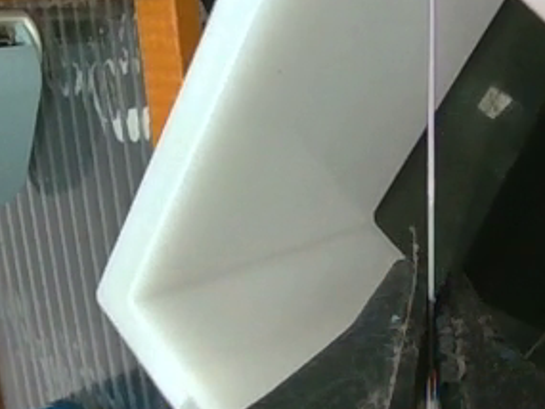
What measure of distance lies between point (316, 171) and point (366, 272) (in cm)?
3.3

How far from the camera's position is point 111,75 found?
0.925 feet

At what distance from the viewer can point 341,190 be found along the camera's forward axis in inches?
7.18

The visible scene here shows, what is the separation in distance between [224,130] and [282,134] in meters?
0.013

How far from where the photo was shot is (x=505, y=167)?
0.598 ft

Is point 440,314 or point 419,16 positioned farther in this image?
point 419,16

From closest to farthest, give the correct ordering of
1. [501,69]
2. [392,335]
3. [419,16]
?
[392,335] → [419,16] → [501,69]

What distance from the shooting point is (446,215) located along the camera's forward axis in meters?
0.197

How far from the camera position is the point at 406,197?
200mm

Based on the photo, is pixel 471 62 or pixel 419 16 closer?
pixel 419 16

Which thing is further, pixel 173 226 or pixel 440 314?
pixel 173 226

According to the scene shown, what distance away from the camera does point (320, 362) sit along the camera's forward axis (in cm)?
9.9

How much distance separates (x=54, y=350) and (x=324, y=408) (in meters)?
0.285

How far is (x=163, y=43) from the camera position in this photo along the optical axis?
0.240 m

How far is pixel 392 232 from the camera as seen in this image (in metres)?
0.203

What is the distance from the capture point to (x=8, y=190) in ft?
1.071

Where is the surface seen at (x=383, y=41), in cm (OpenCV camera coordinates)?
(2.1, -3.1, 15.4)

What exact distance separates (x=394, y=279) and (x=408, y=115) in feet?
0.187

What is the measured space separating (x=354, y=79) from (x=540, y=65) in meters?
0.043

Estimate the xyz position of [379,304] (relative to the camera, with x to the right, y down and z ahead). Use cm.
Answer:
(1.6, 1.5, 12.3)

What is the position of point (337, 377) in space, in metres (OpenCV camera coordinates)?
(0.008, 0.019, 0.094)

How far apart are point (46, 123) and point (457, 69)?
185 millimetres

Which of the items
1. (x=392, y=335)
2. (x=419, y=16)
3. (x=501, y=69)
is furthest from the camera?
(x=501, y=69)
